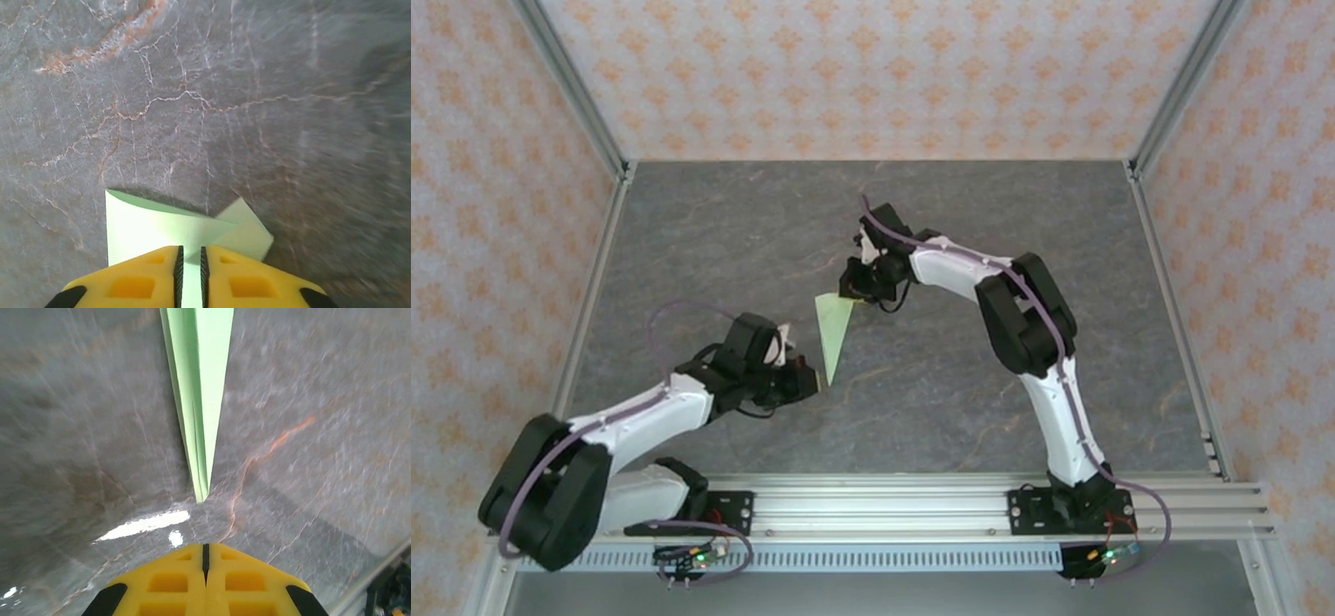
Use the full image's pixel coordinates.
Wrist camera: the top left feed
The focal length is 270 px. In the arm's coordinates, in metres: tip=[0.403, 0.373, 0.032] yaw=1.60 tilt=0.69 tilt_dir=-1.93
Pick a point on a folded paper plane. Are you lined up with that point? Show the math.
Folded paper plane: pixel (141, 228)
Going straight down, the gripper lands at: (204, 249)
Gap right in the image ≈ -0.032 m
Gap up in the image ≈ 0.000 m
Image right, in the arm's axes = (cos(yaw), sin(yaw)) = (cos(1.60), sin(1.60)) = (-0.029, 1.000)
Image up, in the arm's axes = (-sin(yaw), cos(yaw)) = (-1.000, -0.029)
Move = gap right · image right + gap up · image up = -0.032 · (-0.029, 1.000) + 0.000 · (-1.000, -0.029) = (0.001, -0.032) m
Target = tip + move = (0.403, 0.373) + (0.001, -0.032) = (0.404, 0.341) m
Distance to move = √(0.001² + (-0.032)²) = 0.032 m
Lined up (within 0.02 m)? 0.032 ≥ 0.02, so no
